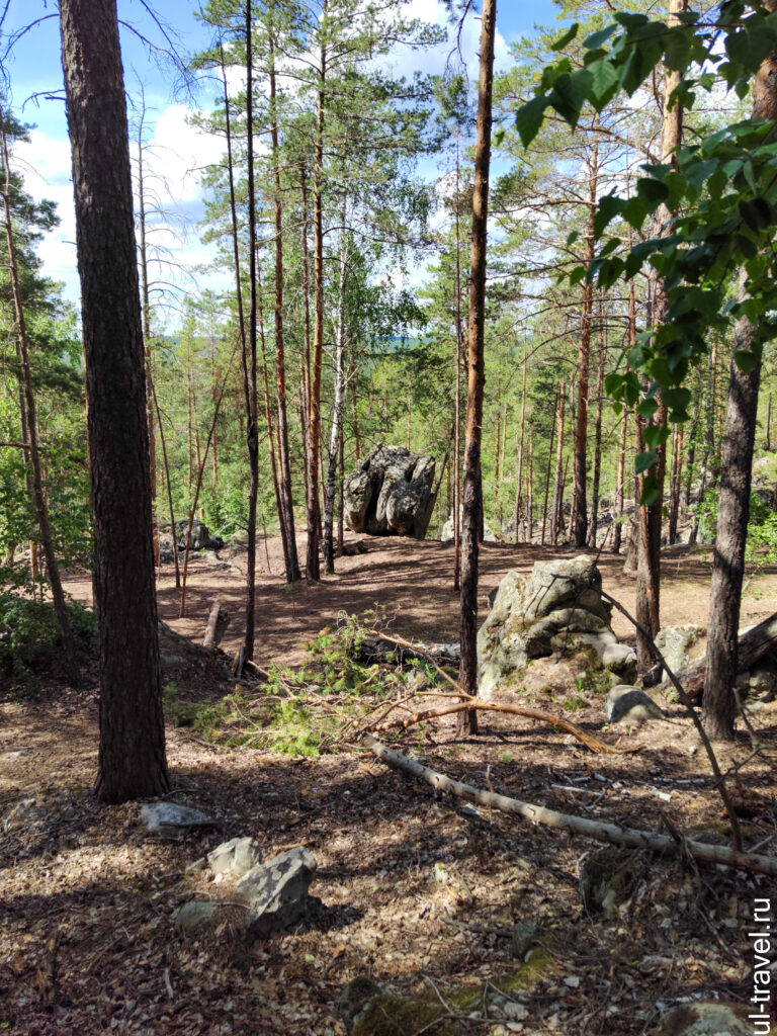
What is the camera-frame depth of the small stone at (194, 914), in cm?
319.1
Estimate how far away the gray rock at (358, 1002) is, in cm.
268.6
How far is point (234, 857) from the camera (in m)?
3.62
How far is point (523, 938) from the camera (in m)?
3.04
